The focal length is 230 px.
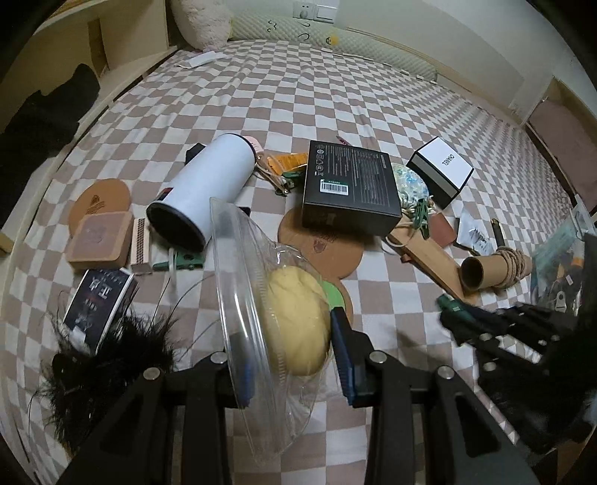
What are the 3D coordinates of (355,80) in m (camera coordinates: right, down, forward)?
(0.163, -0.481, 0.479)

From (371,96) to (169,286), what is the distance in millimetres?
577

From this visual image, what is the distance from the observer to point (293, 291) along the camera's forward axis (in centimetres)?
10.6

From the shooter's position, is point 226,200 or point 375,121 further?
point 375,121

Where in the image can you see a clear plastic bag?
(294, 324)

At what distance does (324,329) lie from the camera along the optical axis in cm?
10.4

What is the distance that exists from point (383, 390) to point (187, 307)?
179 millimetres

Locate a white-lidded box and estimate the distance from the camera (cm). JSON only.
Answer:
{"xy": [441, 170], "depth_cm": 28.2}

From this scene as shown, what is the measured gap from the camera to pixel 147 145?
257 mm

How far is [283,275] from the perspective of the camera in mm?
111

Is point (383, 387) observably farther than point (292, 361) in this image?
No

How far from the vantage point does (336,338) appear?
0.10m

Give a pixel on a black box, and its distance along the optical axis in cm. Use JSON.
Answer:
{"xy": [349, 186], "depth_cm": 22.0}

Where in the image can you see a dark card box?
[99, 302]

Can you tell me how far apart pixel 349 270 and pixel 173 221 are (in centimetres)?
18.3

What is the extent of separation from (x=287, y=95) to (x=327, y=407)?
0.50 m

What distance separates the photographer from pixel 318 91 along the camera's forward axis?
40.6cm

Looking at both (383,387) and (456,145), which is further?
(456,145)

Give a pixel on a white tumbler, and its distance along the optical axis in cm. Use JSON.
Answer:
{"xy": [203, 194], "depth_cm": 18.2}

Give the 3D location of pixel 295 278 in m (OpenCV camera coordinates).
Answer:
(0.000, 0.011, 0.112)

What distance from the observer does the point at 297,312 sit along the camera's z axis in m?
0.10

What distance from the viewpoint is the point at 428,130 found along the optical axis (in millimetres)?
411
